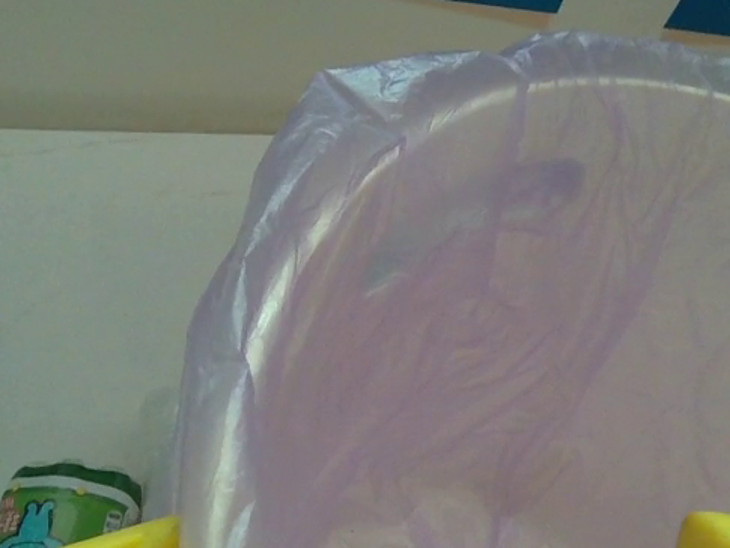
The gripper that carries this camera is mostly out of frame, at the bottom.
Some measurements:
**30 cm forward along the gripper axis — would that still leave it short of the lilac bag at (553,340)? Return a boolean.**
false

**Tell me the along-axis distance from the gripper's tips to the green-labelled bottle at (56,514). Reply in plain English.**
Ignoring sideways offset, the green-labelled bottle at (56,514) is ahead of the fingertips along the approach axis by 139 mm.

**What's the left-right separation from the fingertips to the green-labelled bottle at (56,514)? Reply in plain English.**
The side offset from the fingertips to the green-labelled bottle at (56,514) works out to 179 mm left.

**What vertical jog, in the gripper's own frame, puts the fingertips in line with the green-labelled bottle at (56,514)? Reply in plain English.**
The gripper's vertical error to the green-labelled bottle at (56,514), expressed in its own frame, is 127 mm down.

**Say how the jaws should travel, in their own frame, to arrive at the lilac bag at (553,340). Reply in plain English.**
The hand-frame displacement from the fingertips to the lilac bag at (553,340) is 45 mm right, 35 mm down and 139 mm forward.

